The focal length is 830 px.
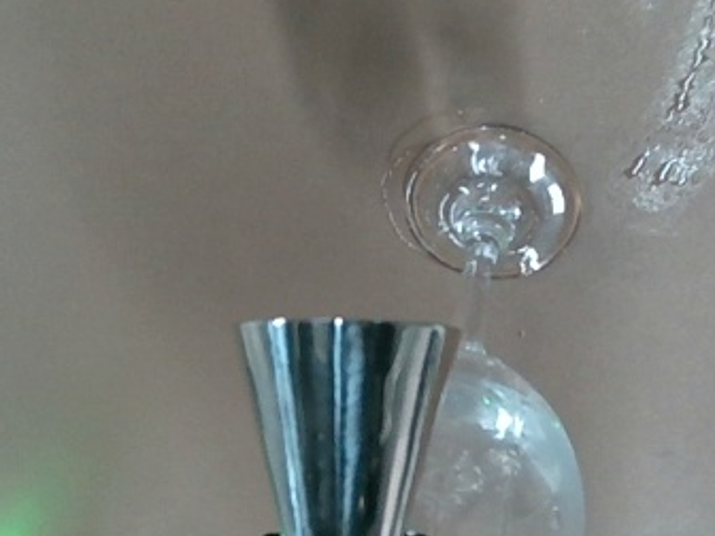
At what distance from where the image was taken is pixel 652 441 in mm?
383

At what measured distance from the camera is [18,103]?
1.126ft

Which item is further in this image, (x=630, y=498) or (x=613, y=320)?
(x=630, y=498)

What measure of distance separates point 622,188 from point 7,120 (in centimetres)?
24.9

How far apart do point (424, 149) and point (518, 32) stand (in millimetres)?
57

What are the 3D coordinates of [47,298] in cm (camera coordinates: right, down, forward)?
(-15.3, 1.6, 41.5)

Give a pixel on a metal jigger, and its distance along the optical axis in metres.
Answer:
(343, 426), 0.131 metres

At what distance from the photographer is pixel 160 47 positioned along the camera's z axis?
312 mm

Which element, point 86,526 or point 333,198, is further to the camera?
point 86,526

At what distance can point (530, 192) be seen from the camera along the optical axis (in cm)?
31.1

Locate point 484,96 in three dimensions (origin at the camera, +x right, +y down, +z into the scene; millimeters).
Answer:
(45, -61, 293)

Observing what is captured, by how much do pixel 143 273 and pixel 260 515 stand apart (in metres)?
0.189

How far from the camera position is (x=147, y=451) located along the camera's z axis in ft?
1.579

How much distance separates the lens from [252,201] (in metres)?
0.348

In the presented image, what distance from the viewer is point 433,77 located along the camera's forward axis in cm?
29.4

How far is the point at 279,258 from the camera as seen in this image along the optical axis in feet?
1.193

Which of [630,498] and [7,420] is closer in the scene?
[630,498]

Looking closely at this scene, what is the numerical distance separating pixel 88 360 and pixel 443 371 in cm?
33.7
